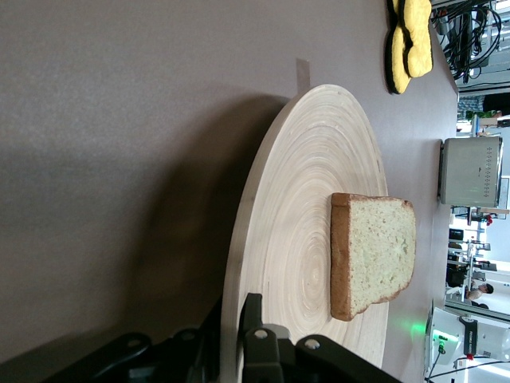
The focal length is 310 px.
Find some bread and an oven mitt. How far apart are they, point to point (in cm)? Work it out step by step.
Bread: pixel (372, 227), depth ~ 30.5 cm
Oven mitt: pixel (397, 77), depth ~ 46.8 cm
Difference across the image ~ 23.4 cm
Depth difference = 46.8 - 30.5 = 16.3 cm
Straight-line distance = sqrt(difference across the image**2 + depth difference**2) = sqrt(23.4**2 + 16.3**2) = 28.5 cm
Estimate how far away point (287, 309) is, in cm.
23.0
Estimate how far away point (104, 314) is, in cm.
13.2
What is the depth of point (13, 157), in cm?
10.3
